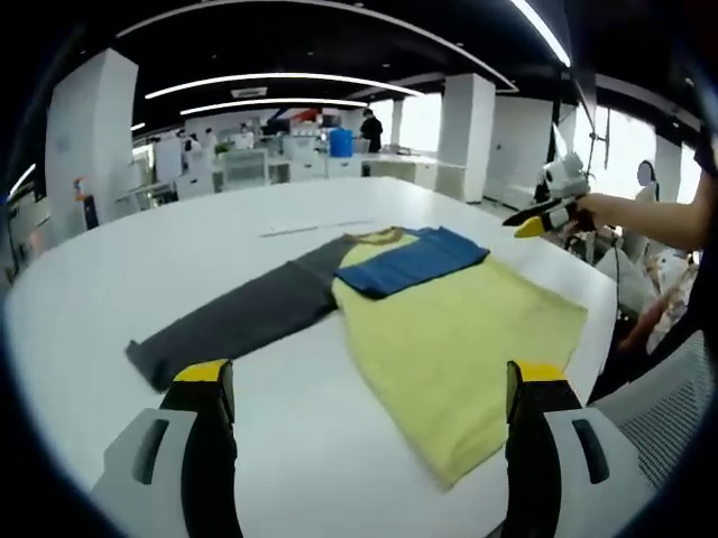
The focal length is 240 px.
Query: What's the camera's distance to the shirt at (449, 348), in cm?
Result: 24.0 centimetres
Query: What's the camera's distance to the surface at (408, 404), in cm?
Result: 17.8 centimetres
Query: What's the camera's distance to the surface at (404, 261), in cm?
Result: 39.1 centimetres
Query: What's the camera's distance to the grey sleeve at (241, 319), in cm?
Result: 25.2 centimetres
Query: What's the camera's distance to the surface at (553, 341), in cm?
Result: 23.8 centimetres
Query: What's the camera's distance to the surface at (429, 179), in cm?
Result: 314.2 centimetres
